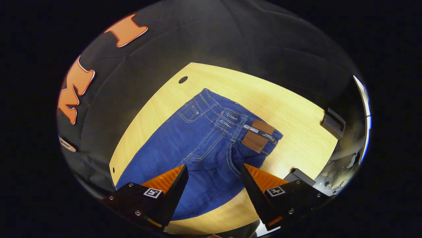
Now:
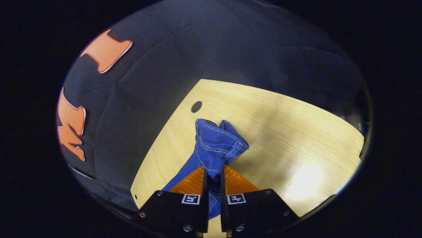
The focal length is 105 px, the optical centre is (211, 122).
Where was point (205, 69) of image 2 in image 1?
[197, 55]
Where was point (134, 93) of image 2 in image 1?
[137, 64]
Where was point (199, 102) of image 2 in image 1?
[186, 77]
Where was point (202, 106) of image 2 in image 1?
[188, 80]
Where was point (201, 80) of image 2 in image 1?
[191, 63]
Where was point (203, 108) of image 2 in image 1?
[189, 81]
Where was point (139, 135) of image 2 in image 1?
[131, 101]
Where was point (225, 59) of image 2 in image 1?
[215, 49]
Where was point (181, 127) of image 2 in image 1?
[168, 94]
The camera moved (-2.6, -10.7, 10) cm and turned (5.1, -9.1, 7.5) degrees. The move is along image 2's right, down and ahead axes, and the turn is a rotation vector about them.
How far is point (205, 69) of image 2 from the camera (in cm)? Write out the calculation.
In image 1: (197, 55)
Lens distortion: too large to triangulate
Estimated depth ≈ 49.0 cm
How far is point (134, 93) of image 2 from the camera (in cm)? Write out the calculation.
In image 1: (137, 64)
Lens distortion: too large to triangulate
Estimated depth ≈ 32.3 cm
